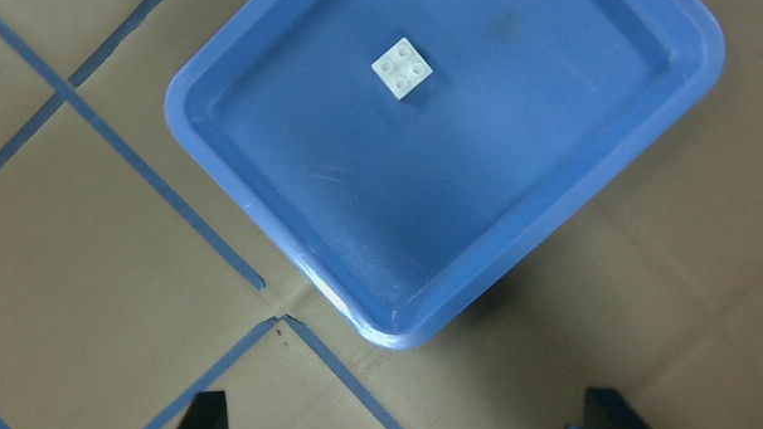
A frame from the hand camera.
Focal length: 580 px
The depth at the white block at (401,68) is 420 millimetres.
According to the wrist camera, the white block at (401,68) sits relative to the claw's center line at 113 millimetres up.
